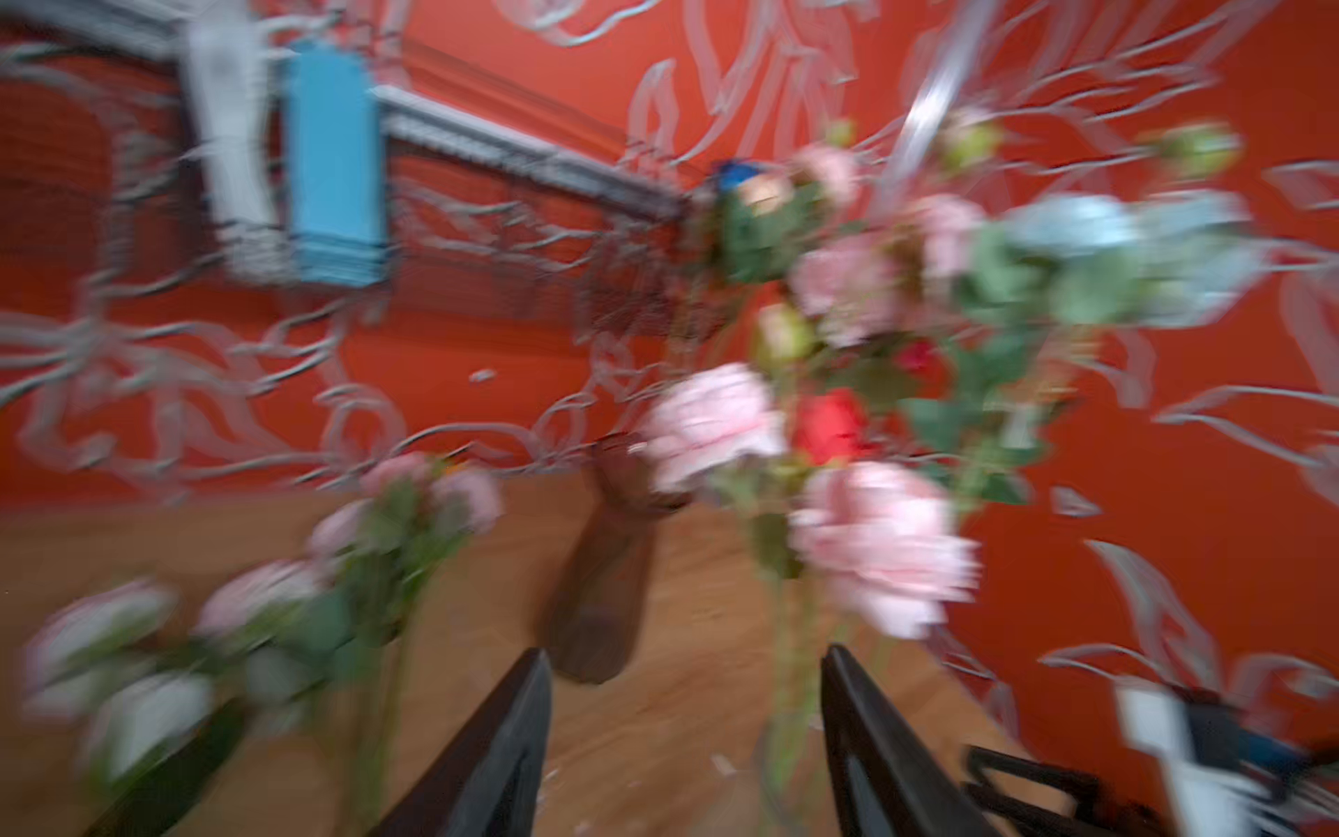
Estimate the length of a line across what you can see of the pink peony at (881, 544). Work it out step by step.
Real size ~ 6.6 cm
Opposite edges: (828, 588), (945, 493)
Apparent size = sqrt((945 - 828)**2 + (588 - 493)**2) = 151 px
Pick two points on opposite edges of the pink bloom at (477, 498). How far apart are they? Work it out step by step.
Real size ~ 7.3 cm
Opposite edges: (445, 474), (499, 516)
Apparent size = sqrt((499 - 445)**2 + (516 - 474)**2) = 68 px
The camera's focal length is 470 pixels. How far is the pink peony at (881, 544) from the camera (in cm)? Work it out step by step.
Distance = focal length * real size / apparent size = 470 * 6.6 / 151 = 20.5 cm
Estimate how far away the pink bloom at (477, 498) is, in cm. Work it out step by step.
Distance = focal length * real size / apparent size = 470 * 7.3 / 68 = 50.5 cm
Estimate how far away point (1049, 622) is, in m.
0.61
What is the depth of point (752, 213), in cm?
40.7
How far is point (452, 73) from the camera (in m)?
0.42
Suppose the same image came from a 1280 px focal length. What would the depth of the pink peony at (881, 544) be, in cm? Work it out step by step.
Distance = focal length * real size / apparent size = 1280 * 6.6 / 151 = 55.9 cm
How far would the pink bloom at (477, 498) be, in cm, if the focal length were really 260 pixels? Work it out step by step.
Distance = focal length * real size / apparent size = 260 * 7.3 / 68 = 27.9 cm
